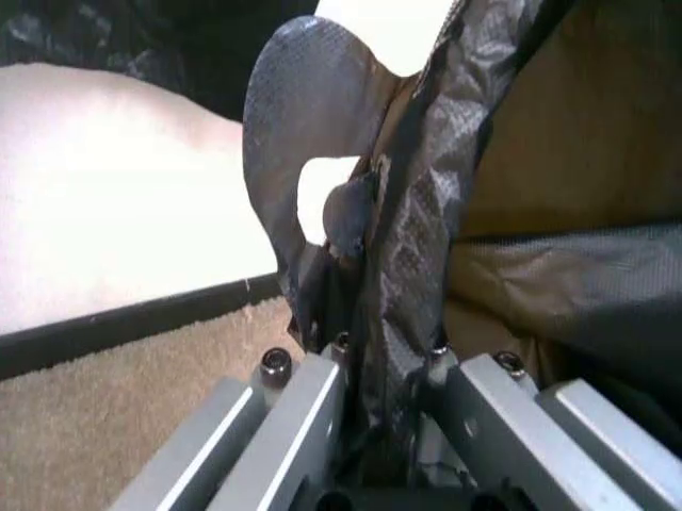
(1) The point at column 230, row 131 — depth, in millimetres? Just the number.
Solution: 418
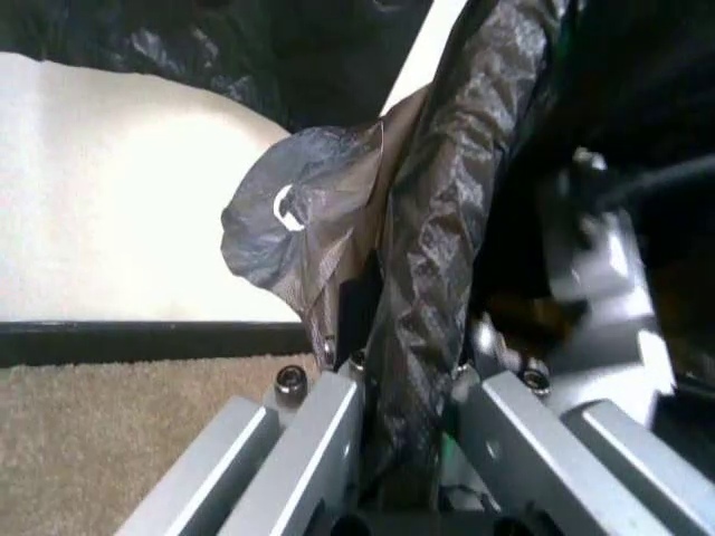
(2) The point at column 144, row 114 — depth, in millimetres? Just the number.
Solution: 335
